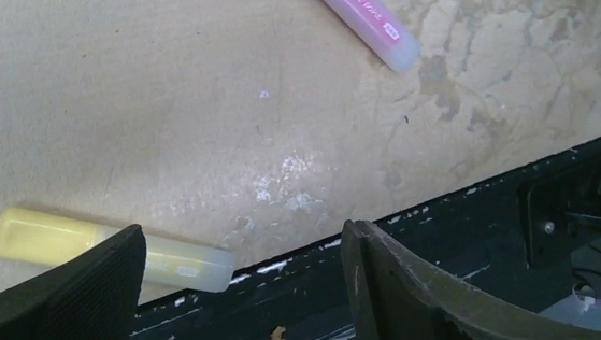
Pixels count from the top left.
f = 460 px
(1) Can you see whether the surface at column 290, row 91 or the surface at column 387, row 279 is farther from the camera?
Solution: The surface at column 290, row 91.
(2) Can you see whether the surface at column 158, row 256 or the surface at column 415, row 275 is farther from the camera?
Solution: The surface at column 158, row 256.
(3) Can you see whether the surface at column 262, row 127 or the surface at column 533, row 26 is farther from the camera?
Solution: The surface at column 533, row 26.
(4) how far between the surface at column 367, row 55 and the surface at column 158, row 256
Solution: 16.9 centimeters.
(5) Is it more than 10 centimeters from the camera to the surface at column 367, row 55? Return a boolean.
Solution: True
